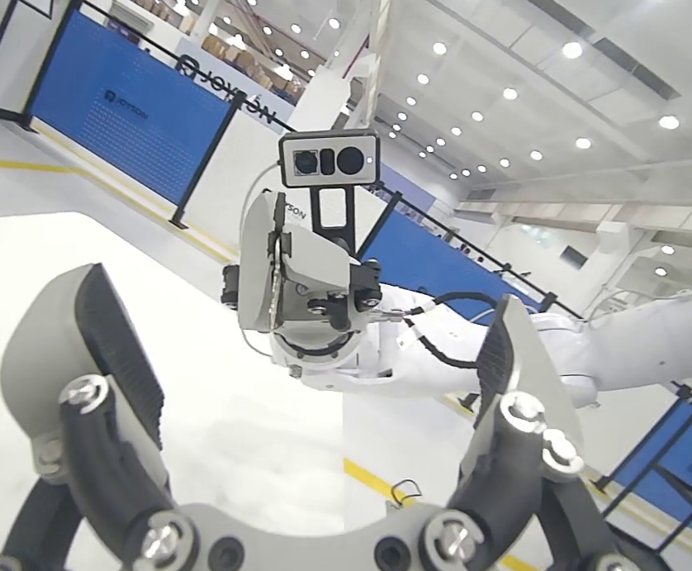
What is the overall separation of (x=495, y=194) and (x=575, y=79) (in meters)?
2.77

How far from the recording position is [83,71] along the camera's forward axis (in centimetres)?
293.2

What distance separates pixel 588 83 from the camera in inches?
163.69

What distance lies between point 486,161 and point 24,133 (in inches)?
244.59

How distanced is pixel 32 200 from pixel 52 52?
67.33 inches

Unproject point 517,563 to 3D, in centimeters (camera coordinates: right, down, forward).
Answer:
(83.5, 135.4, 190.7)

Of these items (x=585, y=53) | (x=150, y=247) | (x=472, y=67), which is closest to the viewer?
(x=150, y=247)

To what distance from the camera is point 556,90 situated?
462.4 cm

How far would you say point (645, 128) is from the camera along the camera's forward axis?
4.28m

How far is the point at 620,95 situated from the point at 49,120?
540.2 centimetres

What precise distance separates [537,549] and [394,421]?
1012 mm

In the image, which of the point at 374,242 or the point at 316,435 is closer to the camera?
the point at 316,435

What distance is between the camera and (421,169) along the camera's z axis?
21.690 feet

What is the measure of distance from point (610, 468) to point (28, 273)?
4.95 metres

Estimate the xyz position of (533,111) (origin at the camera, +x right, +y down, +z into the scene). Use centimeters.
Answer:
(244.6, -226.7, 520.2)

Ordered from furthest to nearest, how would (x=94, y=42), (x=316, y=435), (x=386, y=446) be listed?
(x=94, y=42) > (x=386, y=446) > (x=316, y=435)

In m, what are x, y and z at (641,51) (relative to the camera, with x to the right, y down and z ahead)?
(2.502, -1.975, 3.307)

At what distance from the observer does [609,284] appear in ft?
18.24

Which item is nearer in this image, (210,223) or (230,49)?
(210,223)

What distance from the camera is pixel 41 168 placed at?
253.4cm

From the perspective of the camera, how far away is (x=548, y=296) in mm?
3309

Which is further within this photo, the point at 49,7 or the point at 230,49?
the point at 230,49

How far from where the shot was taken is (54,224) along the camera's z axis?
591 millimetres
